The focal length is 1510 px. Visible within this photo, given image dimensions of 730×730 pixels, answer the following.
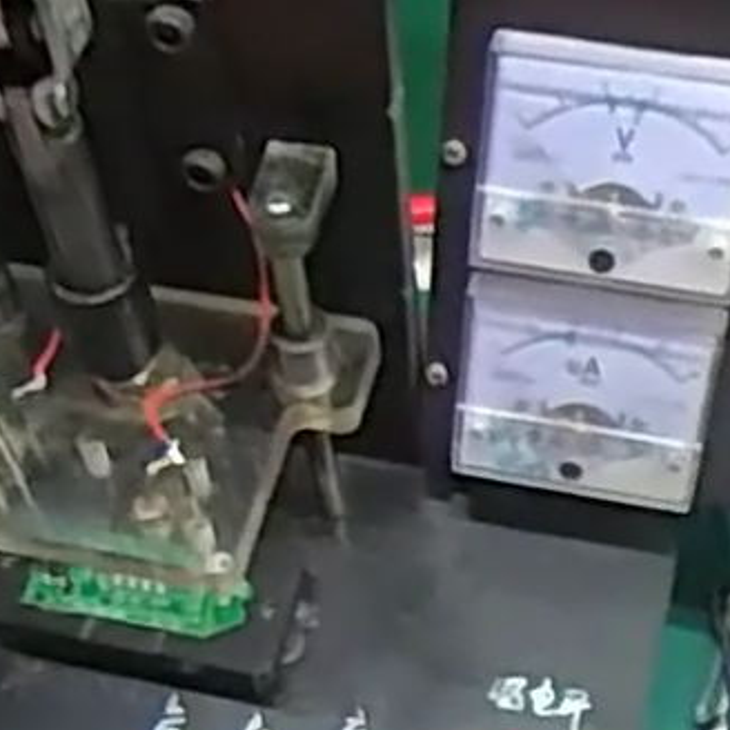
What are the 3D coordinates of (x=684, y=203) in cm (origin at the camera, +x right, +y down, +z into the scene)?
(7.5, -3.8, 35.5)

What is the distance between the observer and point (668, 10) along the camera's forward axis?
339mm

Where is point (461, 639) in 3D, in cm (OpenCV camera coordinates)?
(2.6, 7.5, 40.9)

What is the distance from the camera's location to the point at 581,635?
1.344 ft

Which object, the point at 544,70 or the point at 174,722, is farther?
the point at 174,722

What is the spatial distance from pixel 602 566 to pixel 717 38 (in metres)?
0.154

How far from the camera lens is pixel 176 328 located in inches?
15.83

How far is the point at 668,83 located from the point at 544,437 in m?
0.099

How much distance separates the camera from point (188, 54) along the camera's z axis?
1.038 feet

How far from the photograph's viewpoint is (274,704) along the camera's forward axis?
40.6 centimetres

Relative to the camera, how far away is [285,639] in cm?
41.3

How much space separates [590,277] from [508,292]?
22 mm

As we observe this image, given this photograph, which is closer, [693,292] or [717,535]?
[693,292]

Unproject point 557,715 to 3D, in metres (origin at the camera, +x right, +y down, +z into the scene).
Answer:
(0.051, 0.093, 0.394)

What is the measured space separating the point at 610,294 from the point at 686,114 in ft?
0.162

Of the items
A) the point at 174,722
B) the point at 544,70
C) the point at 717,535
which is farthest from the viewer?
the point at 717,535

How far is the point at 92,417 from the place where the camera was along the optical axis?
0.376 m

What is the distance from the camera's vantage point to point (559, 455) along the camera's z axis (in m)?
0.395

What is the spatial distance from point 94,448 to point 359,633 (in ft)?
0.312

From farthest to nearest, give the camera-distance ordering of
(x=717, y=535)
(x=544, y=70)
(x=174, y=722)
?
(x=717, y=535)
(x=174, y=722)
(x=544, y=70)

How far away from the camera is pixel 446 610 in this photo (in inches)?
16.29

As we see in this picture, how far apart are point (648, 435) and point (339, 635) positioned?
102 mm
